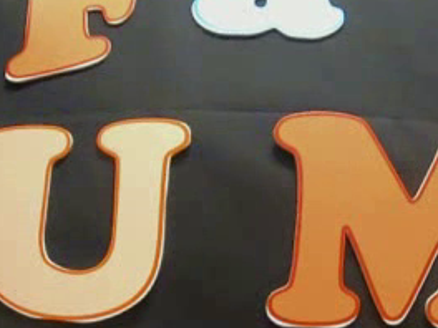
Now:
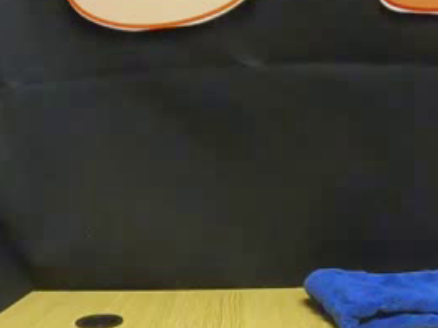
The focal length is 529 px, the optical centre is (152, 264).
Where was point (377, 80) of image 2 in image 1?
out of view
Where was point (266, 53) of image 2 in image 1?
out of view
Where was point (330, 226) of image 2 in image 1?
out of view
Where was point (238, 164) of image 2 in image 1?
out of view
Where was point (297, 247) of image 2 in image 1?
out of view
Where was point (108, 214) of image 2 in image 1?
out of view
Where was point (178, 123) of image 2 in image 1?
out of view
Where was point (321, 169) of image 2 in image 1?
out of view
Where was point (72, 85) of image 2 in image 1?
out of view
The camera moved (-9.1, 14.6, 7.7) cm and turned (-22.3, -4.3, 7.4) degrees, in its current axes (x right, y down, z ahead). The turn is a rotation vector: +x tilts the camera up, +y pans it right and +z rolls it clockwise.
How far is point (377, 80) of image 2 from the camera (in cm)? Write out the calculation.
Same point in image 1: out of view, so can't triangulate
Depth: about 56.6 cm
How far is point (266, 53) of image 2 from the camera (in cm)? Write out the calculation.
Same point in image 1: out of view, so can't triangulate
Depth: about 58.2 cm
